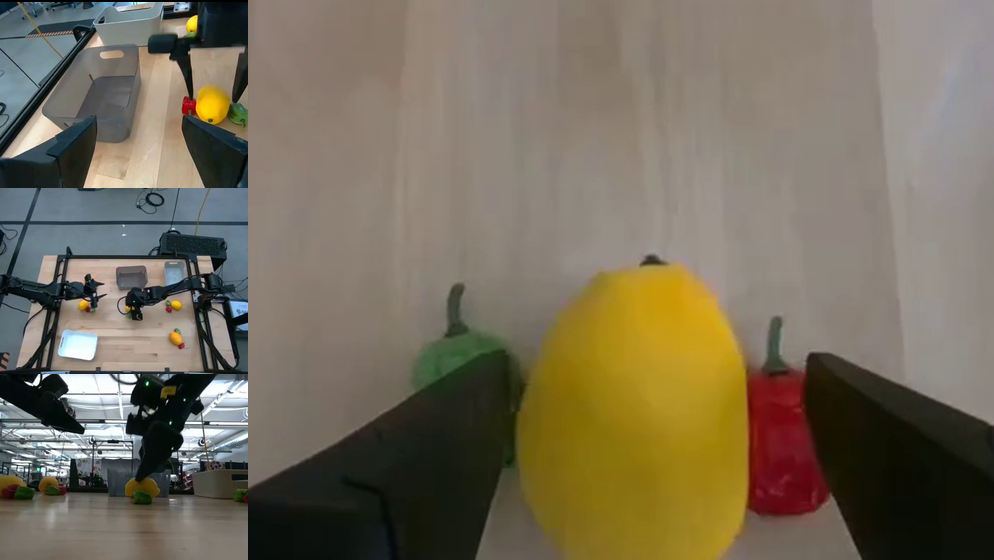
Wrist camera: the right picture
<question>Do you know how far the fingertips are from the tiny red pepper near column 784, row 435? Round it. Tell me briefly.</question>
<answer>Roughly 3 centimetres.</answer>
<question>Is the yellow lemon near column 633, row 423 at a distance of less than 3 centimetres from the tips of the gripper fingers?</question>
<answer>yes</answer>
